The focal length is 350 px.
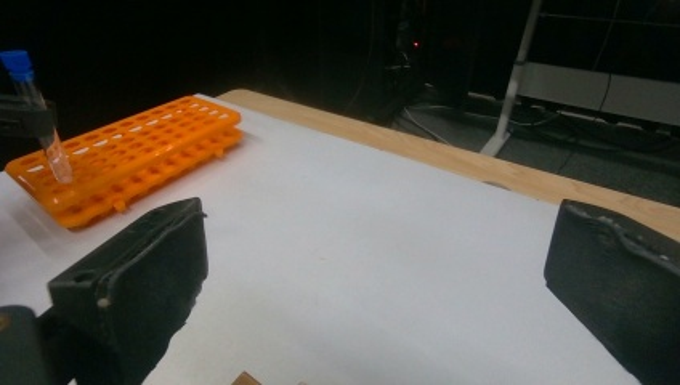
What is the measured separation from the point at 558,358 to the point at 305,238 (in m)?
0.229

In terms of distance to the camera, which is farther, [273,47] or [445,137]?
[445,137]

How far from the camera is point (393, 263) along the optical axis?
1.053 ft

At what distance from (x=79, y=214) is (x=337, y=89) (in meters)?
1.431

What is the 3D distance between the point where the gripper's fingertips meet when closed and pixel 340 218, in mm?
261

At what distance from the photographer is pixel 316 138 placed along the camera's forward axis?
511 millimetres

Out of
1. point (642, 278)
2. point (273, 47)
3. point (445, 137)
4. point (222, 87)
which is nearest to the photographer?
point (642, 278)

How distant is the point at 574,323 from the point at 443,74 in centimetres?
178.1

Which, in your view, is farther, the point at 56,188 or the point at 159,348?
the point at 56,188

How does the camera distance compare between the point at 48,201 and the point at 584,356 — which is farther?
the point at 48,201

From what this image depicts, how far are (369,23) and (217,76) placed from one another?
0.664m

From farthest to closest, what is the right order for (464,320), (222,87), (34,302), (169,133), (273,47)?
(273,47) > (222,87) > (169,133) > (34,302) > (464,320)

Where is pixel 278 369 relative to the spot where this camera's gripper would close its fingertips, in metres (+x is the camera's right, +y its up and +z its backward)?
(-0.052, -0.119, -0.133)

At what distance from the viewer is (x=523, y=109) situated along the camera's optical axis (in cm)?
196.5

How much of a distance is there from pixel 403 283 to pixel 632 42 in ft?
5.726

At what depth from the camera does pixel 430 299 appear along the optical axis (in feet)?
0.951

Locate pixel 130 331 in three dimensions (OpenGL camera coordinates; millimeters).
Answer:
(-37, -25, -61)

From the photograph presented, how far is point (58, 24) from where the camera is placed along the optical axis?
2.752ft

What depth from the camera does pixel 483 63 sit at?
1.863 metres

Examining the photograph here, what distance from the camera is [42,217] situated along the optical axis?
38.3 centimetres

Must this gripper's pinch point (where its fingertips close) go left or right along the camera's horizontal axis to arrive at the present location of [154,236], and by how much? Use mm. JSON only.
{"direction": "left", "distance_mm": 45}

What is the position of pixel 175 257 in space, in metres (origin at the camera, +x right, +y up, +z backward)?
(-0.035, -0.014, -0.073)

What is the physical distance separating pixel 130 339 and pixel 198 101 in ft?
1.669

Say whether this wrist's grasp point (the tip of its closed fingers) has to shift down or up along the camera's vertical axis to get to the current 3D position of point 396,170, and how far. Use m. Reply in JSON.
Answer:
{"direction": "up", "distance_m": 0.033}

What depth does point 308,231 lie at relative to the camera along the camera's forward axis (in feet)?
1.171

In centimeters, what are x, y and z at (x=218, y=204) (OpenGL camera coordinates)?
(-13.7, -1.4, -39.5)

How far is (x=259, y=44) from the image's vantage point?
1579mm
